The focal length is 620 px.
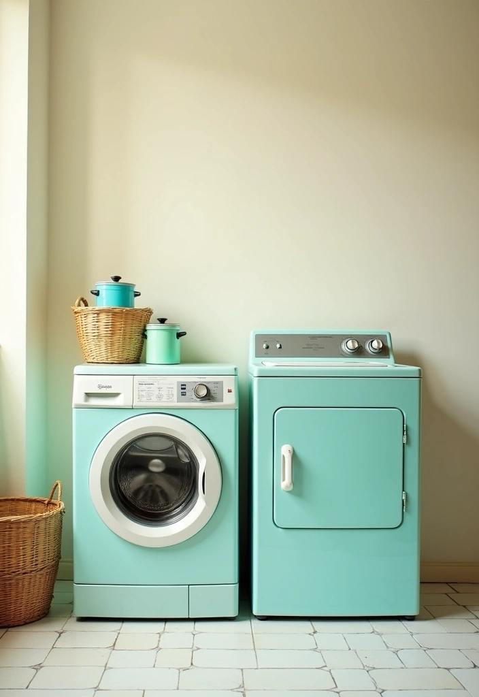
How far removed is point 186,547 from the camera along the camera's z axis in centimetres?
222

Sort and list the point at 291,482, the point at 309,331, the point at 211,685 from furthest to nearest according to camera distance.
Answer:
the point at 309,331, the point at 291,482, the point at 211,685

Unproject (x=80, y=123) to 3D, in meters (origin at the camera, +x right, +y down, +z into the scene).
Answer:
(-0.69, -0.98, 2.69)

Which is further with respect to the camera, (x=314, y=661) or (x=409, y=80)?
(x=409, y=80)

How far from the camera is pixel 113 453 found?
2.21m

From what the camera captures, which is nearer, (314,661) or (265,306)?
(314,661)

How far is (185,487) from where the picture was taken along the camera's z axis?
2.28m

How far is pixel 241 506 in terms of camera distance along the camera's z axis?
8.98 ft

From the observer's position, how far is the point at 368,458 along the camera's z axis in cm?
223

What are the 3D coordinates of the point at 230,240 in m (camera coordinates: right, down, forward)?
(-0.04, -0.47, 2.71)

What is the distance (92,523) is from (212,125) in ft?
5.64

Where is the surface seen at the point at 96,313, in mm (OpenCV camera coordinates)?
(-544, -133, 2352)

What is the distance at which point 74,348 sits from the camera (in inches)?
106

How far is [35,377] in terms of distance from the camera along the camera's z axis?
255 centimetres

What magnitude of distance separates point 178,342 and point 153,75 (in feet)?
3.94

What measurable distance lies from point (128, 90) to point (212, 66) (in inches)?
15.0

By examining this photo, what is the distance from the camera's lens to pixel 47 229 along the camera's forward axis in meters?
2.69

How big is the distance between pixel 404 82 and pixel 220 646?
2395 millimetres

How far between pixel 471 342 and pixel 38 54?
2.20m

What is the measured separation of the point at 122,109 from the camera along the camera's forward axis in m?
2.69

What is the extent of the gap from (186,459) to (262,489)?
299 mm

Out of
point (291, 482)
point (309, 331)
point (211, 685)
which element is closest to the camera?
point (211, 685)

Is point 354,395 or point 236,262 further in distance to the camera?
point 236,262
